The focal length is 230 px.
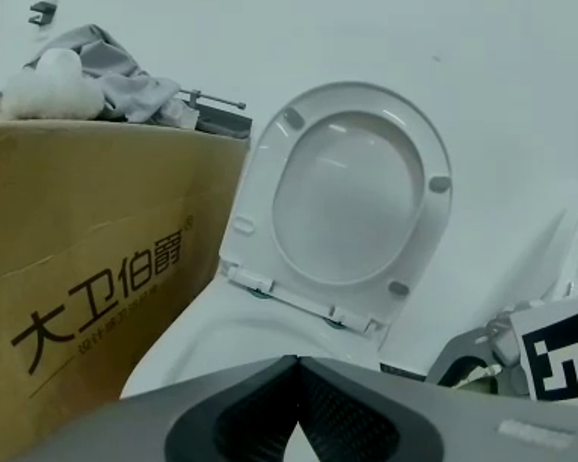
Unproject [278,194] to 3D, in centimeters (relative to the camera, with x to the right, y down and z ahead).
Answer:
(-1.8, -6.2, 37.9)

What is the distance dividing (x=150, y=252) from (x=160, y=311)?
0.534 ft

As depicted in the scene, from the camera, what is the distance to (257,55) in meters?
0.517

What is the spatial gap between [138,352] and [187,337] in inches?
8.02

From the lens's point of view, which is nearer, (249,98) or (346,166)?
(346,166)

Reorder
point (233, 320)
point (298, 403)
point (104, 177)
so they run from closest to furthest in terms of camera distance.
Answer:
point (298, 403) < point (104, 177) < point (233, 320)

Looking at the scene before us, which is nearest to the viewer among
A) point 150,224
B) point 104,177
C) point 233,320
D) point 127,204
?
point 104,177

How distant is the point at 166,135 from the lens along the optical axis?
11.10 inches

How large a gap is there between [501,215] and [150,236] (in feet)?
2.842

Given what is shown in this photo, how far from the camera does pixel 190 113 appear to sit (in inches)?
18.17

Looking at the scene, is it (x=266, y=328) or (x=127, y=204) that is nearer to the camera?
(x=127, y=204)

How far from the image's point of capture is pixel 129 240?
0.966 feet

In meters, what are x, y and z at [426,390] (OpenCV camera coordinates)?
(0.050, 0.057, 0.064)

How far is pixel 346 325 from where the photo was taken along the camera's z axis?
0.404 metres

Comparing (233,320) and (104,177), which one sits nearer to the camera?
(104,177)

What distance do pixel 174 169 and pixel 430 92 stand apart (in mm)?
602

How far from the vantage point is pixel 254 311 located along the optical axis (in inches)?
15.66

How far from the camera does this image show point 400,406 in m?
0.056

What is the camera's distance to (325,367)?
0.090 metres

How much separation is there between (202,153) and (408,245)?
0.395 m

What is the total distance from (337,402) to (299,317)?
1.176 feet

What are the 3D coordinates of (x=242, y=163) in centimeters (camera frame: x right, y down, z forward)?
(-12.6, -18.3, 60.5)

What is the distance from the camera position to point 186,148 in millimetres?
343
